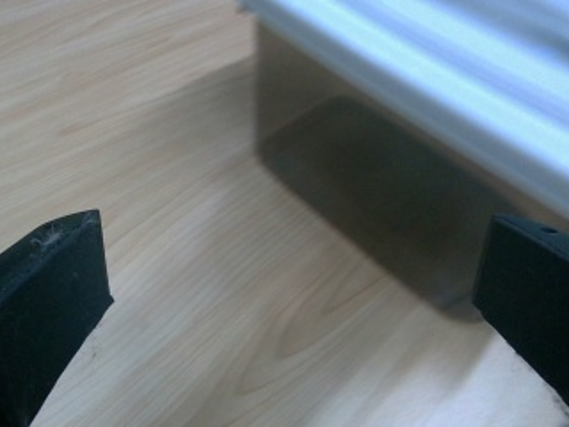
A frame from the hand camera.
> Okay, point (x=530, y=280) versus the container at pixel (x=376, y=178): which one's closer to the camera?
Point (x=530, y=280)
> Depth estimate for point (x=358, y=367), please. No need to be exact.
22 centimeters
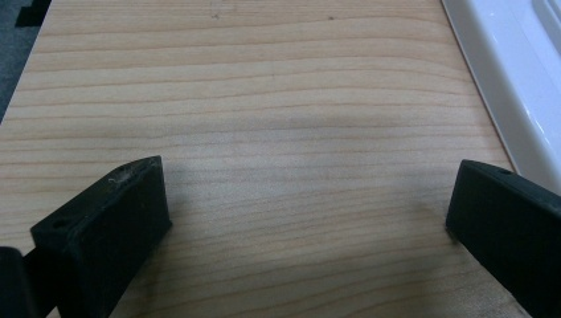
> Okay, point (x=244, y=48) versus point (x=60, y=182): which one's closer to the camera?
Point (x=60, y=182)
> Depth estimate for the desk at pixel (x=265, y=100), please. No need to be exact.
12 centimeters
